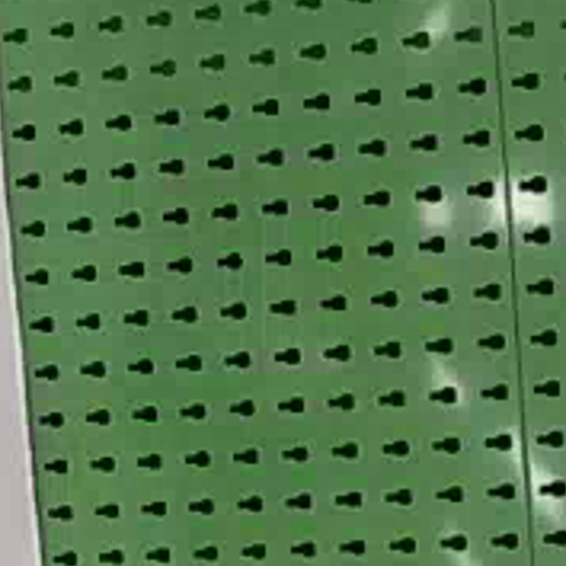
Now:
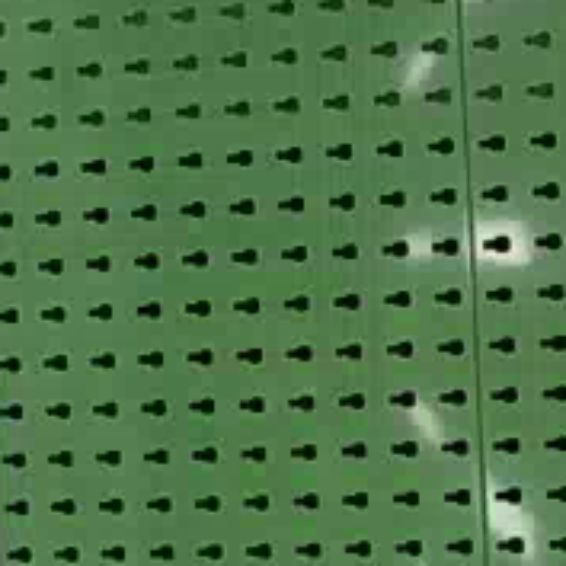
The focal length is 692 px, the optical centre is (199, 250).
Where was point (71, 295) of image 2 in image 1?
[101, 254]
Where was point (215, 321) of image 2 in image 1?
[248, 274]
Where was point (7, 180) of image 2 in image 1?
[33, 141]
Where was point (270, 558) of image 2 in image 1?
[309, 507]
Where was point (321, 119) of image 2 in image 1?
[348, 65]
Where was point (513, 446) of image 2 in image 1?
[553, 389]
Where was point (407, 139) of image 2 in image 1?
[438, 81]
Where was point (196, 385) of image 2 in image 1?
[231, 339]
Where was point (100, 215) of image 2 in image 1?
[128, 172]
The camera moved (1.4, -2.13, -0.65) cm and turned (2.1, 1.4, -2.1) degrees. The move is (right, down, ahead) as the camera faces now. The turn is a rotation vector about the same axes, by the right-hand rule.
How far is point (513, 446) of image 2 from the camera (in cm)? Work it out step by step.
Match in image 1: (553, 389)
Lens distortion: small
With the camera's turn undone = (553, 389) rotated by (-2.1, -1.4, 2.1) degrees = (529, 426)
Disparity in y = 426 - 446 = -20 px
Pixels from centre = 426 - 250 = 176 px
Depth = (focal length * move down - pixels from centre * move ahead) / disparity = (692 * (-2.13) - 176 * (-0.65)) / (-20) = (-1473.96 - (-114.4)) / (-20) = -1359.56 / (-20) = 68.0 cm
